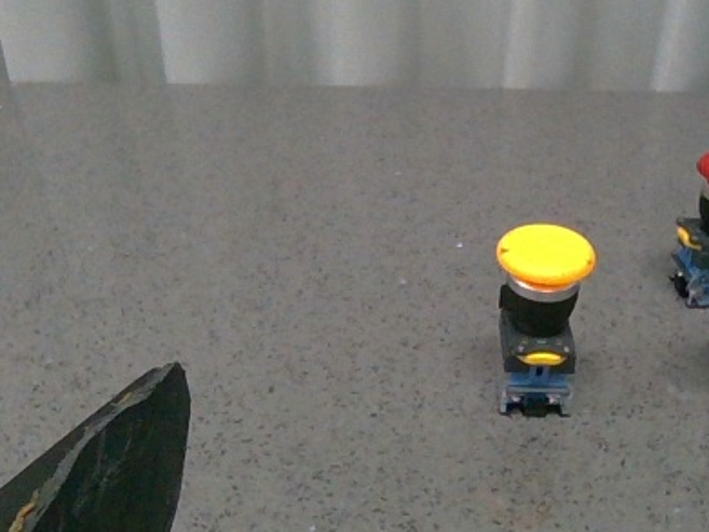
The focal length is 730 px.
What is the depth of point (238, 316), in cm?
37.1
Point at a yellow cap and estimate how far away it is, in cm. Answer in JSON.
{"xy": [544, 255], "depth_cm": 28.5}
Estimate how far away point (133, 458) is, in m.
0.081
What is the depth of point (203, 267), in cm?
41.2
